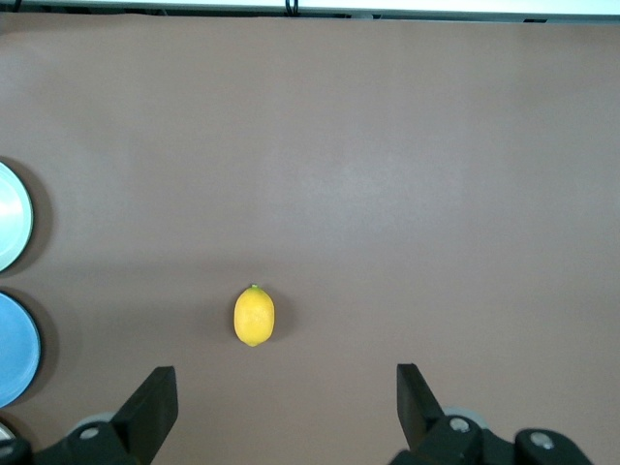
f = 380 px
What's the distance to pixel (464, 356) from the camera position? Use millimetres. About 620 mm
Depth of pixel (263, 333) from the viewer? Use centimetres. About 55.2 cm
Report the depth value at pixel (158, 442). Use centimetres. About 13.2 cm
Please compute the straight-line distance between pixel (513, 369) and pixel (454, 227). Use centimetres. About 26.1 cm
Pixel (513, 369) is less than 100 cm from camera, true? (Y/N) Y
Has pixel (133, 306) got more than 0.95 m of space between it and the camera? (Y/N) N
